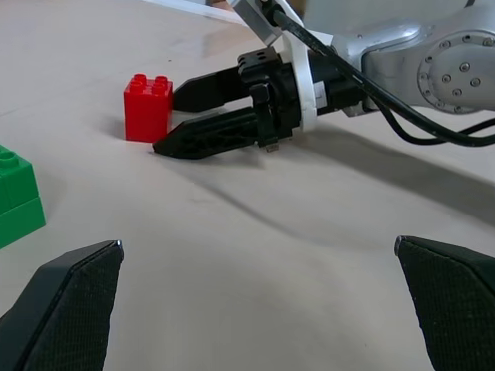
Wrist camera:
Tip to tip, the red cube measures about 4.8 centimeters.
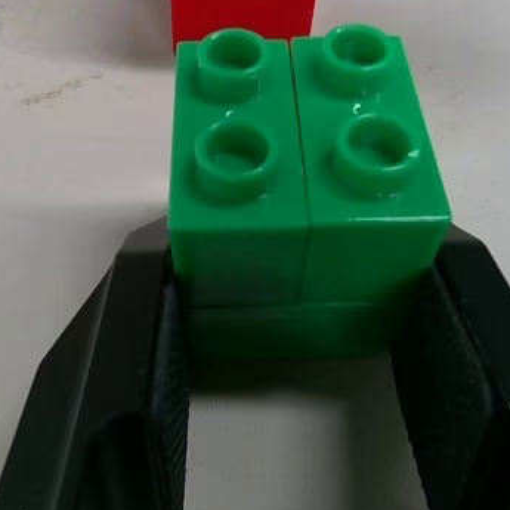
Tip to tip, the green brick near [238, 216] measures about 3.9 centimeters.
